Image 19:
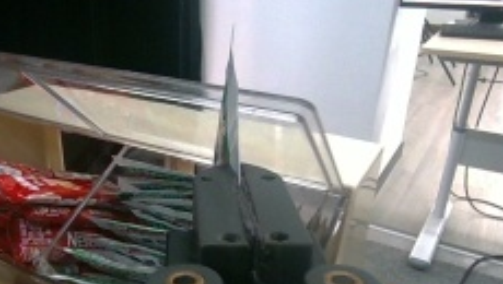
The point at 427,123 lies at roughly 3.1 m from the camera.
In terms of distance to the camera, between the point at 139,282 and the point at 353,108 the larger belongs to the point at 353,108.
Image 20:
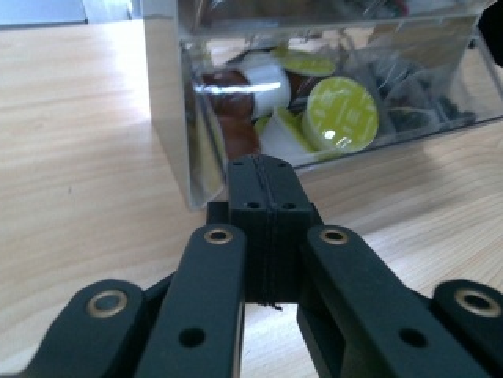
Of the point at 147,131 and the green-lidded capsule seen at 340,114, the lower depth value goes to the green-lidded capsule seen at 340,114.
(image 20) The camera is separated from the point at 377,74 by 0.3 m.
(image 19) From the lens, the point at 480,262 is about 1.8 m away.
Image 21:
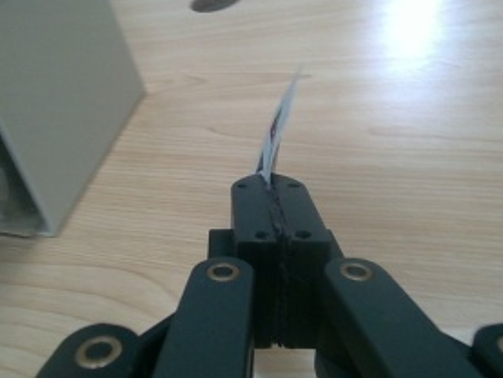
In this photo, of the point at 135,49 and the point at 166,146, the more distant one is the point at 135,49.
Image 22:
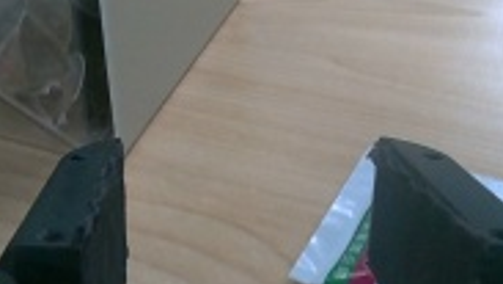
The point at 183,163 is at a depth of 0.2 m.
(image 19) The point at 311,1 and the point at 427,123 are 1.6 m apart.
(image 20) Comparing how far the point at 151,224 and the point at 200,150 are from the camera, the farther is the point at 151,224.
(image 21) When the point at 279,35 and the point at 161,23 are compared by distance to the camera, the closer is the point at 279,35.
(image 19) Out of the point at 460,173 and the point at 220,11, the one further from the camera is the point at 460,173.
